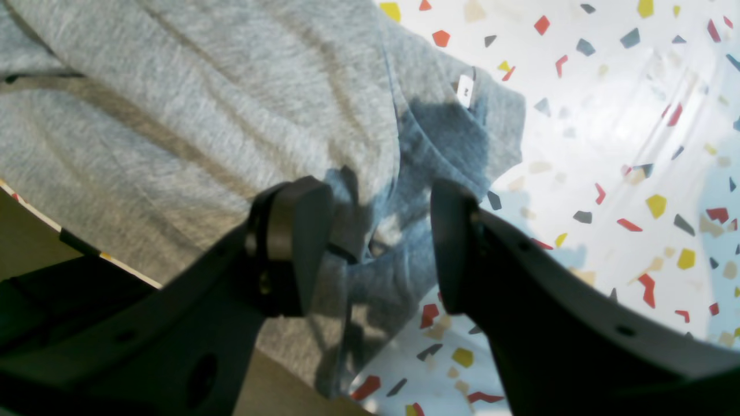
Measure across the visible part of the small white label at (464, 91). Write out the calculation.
Physical size ≈ 1.7 cm
Endpoints: (462, 105), (467, 75)
Size in the image = √((467 - 462)² + (105 - 75)²) = 30 px
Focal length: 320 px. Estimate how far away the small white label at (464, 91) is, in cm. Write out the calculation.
Distance = focal length × physical size / size in the image = 320 × 1.7 / 30 = 18.1 cm
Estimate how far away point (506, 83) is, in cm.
17.9
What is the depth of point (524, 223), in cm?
19.1
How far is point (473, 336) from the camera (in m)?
0.194
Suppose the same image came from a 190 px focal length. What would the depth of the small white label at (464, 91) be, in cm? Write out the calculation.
Distance = focal length × physical size / size in the image = 190 × 1.7 / 30 = 10.8 cm
